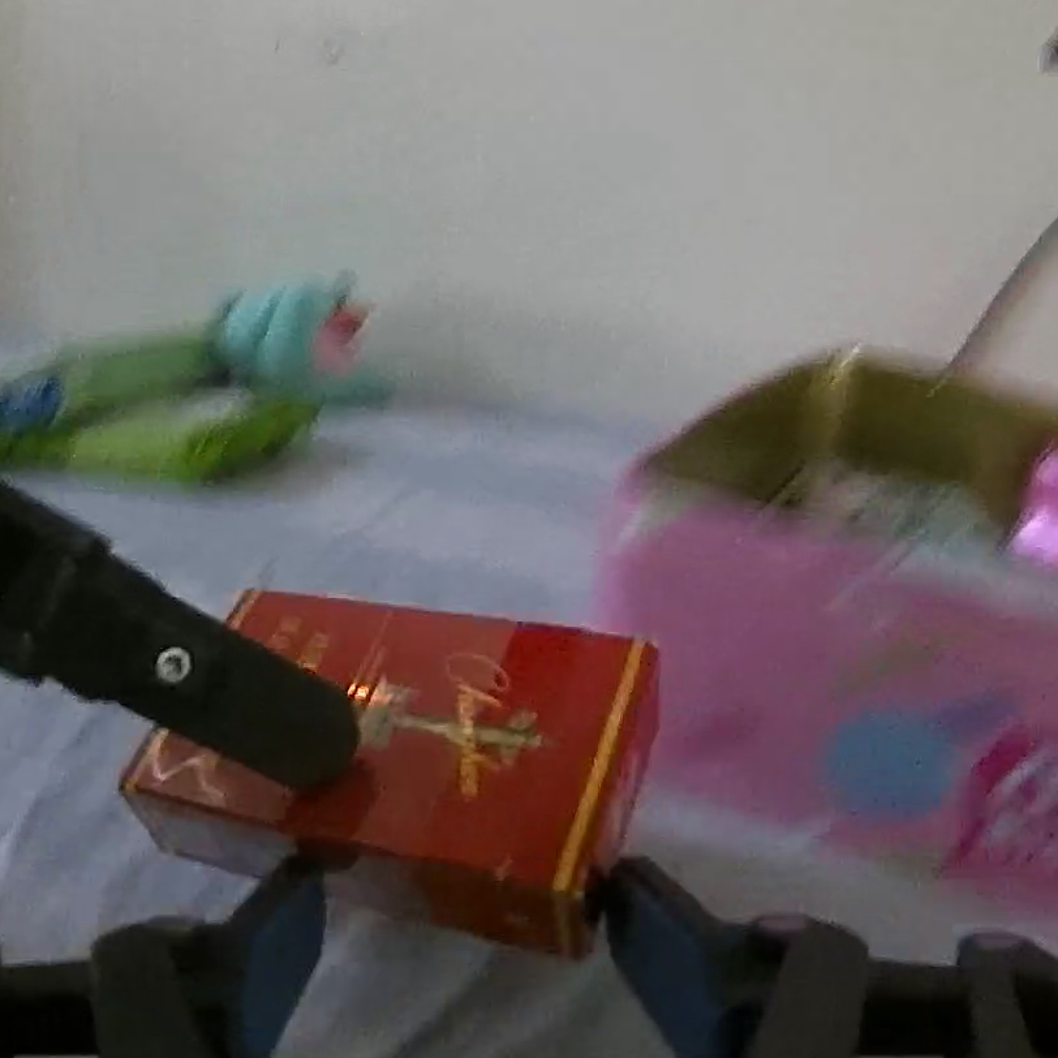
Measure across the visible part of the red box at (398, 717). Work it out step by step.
Actual size ≈ 4.7 cm
Opposite edges: (350, 900), (427, 611)
Size in pixels = √((427 - 350)² + (900 - 611)²) = 299 px
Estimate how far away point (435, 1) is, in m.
0.476
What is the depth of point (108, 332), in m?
0.677
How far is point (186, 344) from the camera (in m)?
0.507
